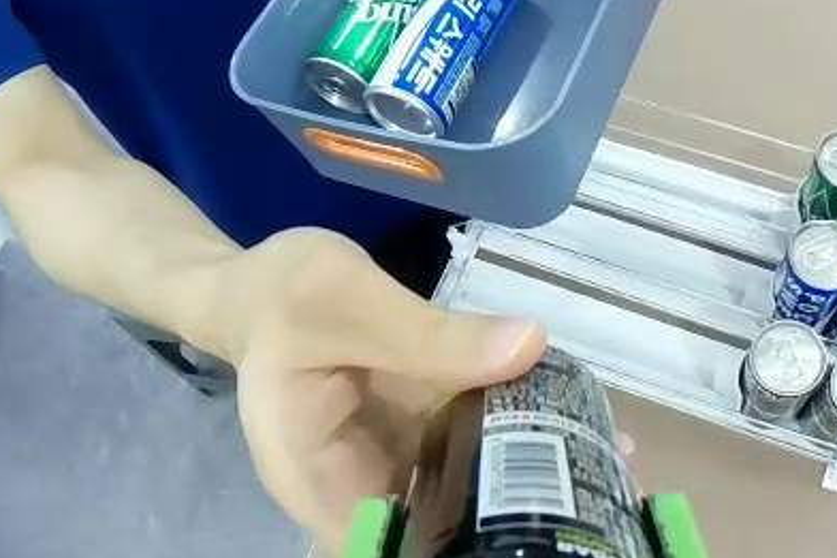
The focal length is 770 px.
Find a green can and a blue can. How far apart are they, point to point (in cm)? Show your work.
Green can: pixel (340, 69), depth ≈ 42.1 cm
Blue can: pixel (425, 75), depth ≈ 40.8 cm
Gap in the image plane ≈ 5.3 cm
Depth gap = 42.1 − 40.8 = 1.3 cm
Straight-line distance = √(gap in the image plane² + depth gap²) = √(5.3² + 1.3²) = 5.5 cm
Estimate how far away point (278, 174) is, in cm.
59.7
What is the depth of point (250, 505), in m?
1.528
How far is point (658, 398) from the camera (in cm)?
60.9
